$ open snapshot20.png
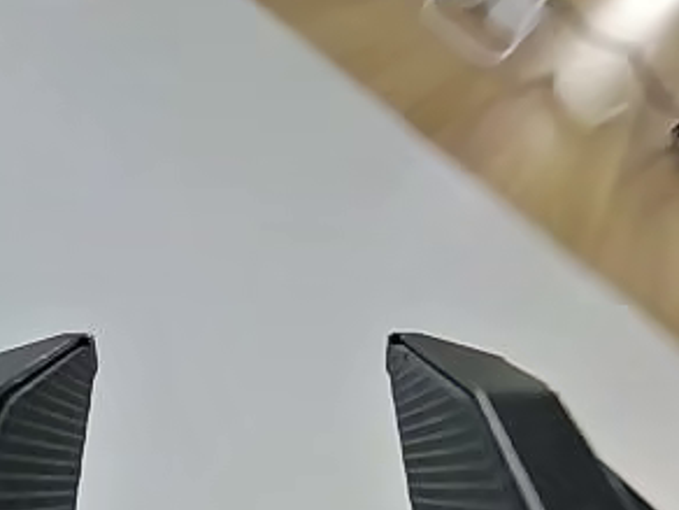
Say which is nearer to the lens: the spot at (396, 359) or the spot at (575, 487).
the spot at (575, 487)
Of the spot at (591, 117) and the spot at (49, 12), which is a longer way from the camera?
the spot at (591, 117)
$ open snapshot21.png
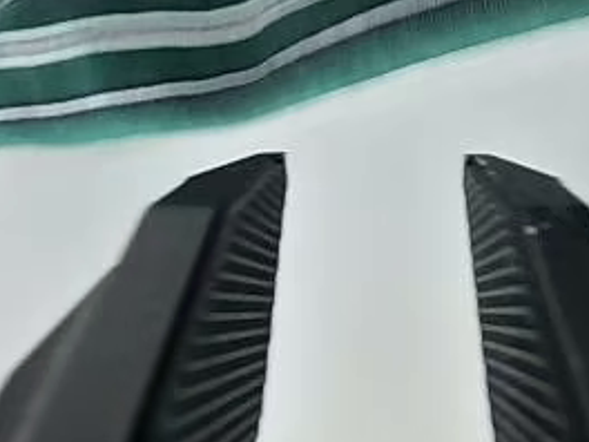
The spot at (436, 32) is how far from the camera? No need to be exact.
14 cm
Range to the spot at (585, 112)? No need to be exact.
12 cm
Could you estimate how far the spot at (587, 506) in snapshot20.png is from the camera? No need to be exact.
6 cm
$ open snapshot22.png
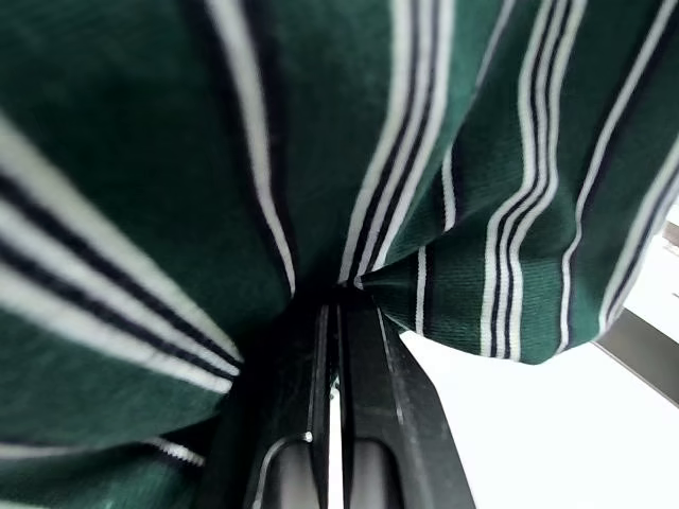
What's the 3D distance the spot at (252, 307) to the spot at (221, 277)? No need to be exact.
1 cm
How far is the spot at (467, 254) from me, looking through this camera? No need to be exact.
8 cm
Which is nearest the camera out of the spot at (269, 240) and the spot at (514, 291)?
the spot at (269, 240)
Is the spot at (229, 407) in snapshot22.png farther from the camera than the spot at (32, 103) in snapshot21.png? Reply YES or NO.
NO
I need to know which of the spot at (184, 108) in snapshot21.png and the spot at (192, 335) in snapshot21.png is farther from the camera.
the spot at (184, 108) in snapshot21.png
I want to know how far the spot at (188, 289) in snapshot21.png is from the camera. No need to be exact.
7 cm
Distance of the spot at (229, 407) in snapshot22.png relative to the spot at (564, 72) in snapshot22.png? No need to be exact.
10 cm
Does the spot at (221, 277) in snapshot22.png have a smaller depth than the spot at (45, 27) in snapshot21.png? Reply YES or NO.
YES
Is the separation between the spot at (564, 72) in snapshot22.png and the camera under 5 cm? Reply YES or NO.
NO
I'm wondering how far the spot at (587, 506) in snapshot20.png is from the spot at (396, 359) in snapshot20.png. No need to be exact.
4 cm
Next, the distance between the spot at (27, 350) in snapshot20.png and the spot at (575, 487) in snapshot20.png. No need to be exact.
7 cm
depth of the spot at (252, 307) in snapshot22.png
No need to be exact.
7 cm
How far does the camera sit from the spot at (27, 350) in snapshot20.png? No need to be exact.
9 cm
